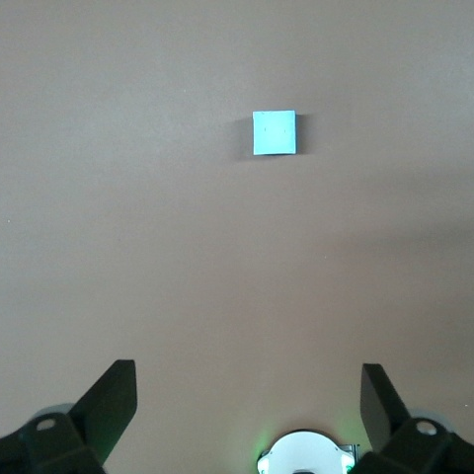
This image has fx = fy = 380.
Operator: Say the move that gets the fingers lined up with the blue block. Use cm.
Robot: right by 1.0 / up by 19.1
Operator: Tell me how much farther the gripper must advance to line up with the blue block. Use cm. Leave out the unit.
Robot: 39.1
